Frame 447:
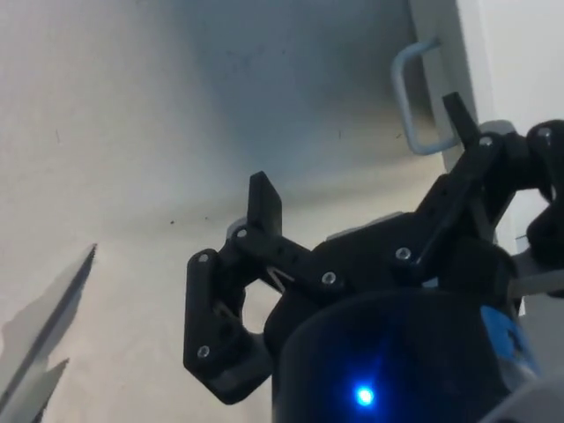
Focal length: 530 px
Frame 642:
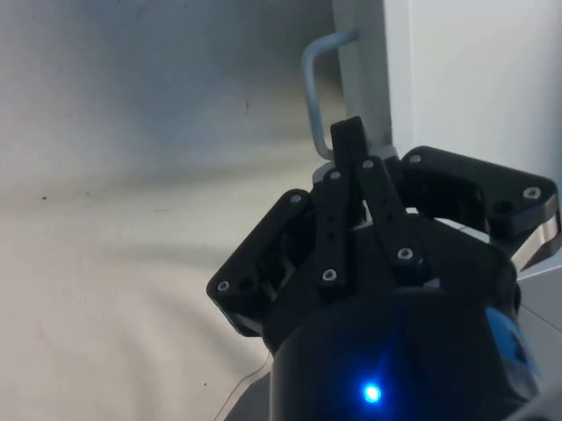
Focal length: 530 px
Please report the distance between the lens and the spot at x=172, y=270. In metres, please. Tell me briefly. 0.544 meters from the camera.
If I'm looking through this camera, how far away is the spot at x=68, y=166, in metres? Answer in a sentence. That's 0.433 meters.
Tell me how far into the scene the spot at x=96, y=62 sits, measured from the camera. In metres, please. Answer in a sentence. Its depth is about 0.407 meters.
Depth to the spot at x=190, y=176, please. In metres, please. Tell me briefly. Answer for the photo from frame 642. Somewhere near 0.502 meters.
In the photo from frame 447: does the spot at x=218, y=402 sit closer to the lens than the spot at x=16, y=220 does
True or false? false
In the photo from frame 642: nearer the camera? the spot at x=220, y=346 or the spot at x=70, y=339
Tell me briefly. The spot at x=70, y=339, I think.
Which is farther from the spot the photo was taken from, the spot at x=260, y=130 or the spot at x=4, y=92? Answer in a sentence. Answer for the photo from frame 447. I think the spot at x=260, y=130.
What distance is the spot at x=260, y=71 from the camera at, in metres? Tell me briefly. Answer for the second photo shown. Roughly 0.491 meters.
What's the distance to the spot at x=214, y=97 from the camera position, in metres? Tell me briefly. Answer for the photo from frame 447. Looks like 0.478 meters.
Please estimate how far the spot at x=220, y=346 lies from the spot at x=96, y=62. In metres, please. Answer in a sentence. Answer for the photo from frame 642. I'd say 0.365 meters.
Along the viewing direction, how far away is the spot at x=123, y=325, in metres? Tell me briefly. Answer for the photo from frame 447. Depth: 0.521 meters.
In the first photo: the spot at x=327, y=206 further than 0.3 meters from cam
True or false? true
